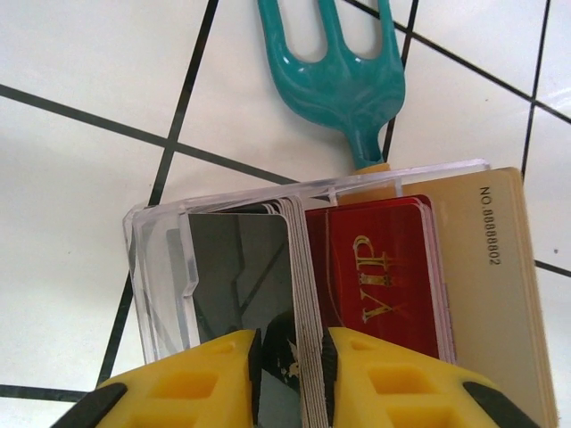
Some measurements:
Query: How far apart, point to point, are the teal hand fork at [343, 80] and the point at [138, 30] (cm)?
Result: My estimate is 9.1 centimeters.
Query: Please tell me the depth of the teal hand fork at [343, 80] as seen from the camera. Measure in cm.
Result: It's roughly 16.7 centimeters from the lens.
Query: When you look at this picture and think about how far things are from the camera, which would you say is nearer, the point at [220, 291] or the point at [47, 370]?
Result: Closer: the point at [220, 291]
Query: Nearer to camera: the point at [65, 95], or the point at [533, 189]?
Result: Going with the point at [65, 95].
Query: please estimate depth for the point at [437, 334]
Measure in cm.
Result: Approximately 9.8 centimeters.
Query: Give me the depth of the point at [309, 161]. Measure in cm.
Result: Looks like 16.4 centimeters.
Query: Quick one: depth of the point at [138, 30] (cm)?
Result: Somewhere near 14.0 centimeters.
